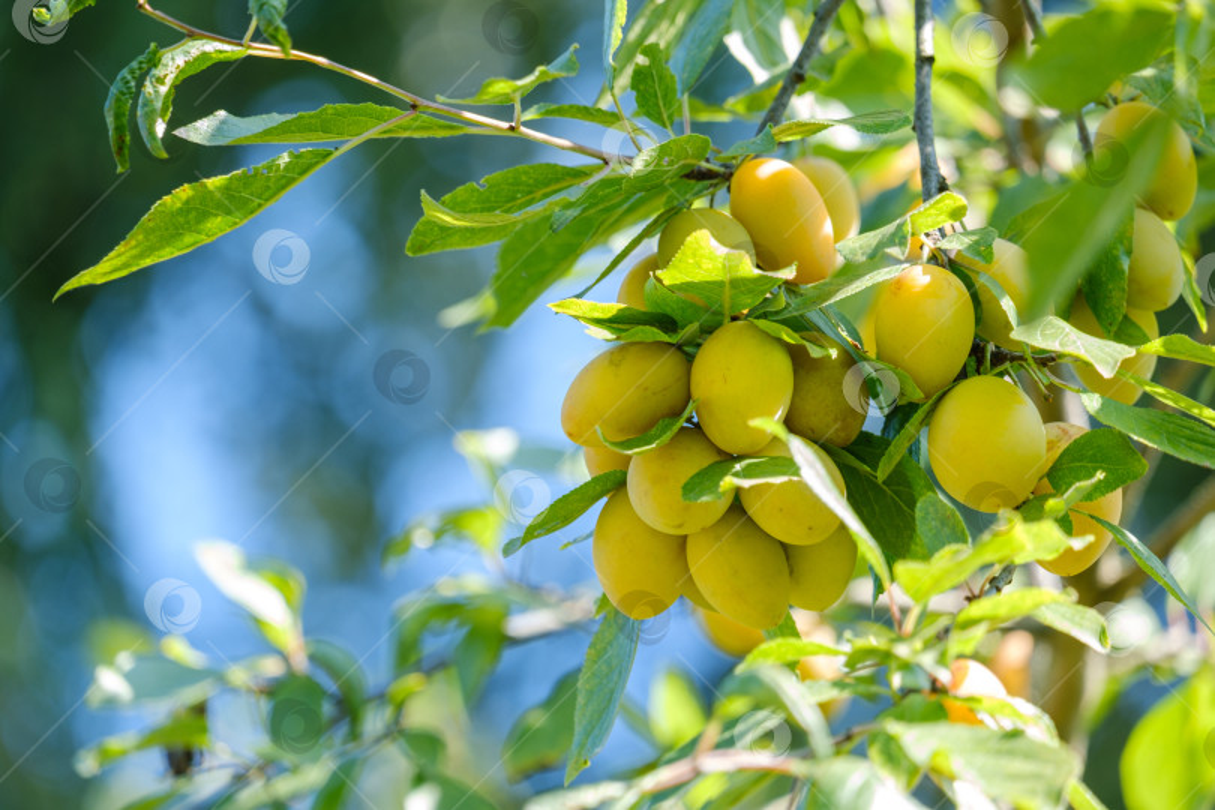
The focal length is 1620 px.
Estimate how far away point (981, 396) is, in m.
0.36
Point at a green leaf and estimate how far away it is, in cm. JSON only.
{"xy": [314, 125], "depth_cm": 39.3}
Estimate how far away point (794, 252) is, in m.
0.40
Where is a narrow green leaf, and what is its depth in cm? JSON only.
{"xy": [203, 215], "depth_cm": 38.9}
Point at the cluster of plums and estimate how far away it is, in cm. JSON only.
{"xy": [827, 399], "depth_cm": 36.9}
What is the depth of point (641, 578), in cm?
37.3
